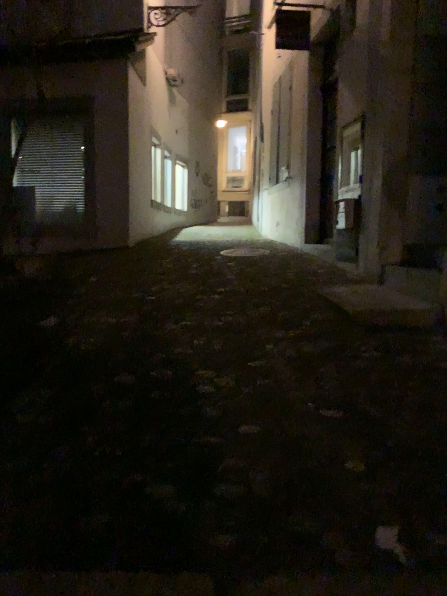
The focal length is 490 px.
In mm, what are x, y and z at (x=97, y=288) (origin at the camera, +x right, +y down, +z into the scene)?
(-1103, -24, 4355)

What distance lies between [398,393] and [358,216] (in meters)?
2.78

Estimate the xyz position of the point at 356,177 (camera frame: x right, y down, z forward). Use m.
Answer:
(1.34, -1.15, 4.94)

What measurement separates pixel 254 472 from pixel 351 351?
133 cm

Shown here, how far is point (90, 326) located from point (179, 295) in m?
1.00

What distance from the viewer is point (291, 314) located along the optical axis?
3.65 meters

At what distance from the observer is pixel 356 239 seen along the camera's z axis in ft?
16.3

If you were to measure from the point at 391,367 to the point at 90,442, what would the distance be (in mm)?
1665

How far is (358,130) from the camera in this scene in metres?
4.81

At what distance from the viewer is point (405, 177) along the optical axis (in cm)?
447

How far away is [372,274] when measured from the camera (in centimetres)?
466

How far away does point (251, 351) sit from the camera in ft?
9.70

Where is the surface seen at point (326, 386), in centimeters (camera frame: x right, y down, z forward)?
(54, 49, 256)

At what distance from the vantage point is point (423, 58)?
434 centimetres

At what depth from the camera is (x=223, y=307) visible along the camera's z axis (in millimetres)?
3807

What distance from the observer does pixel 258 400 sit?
94.1 inches
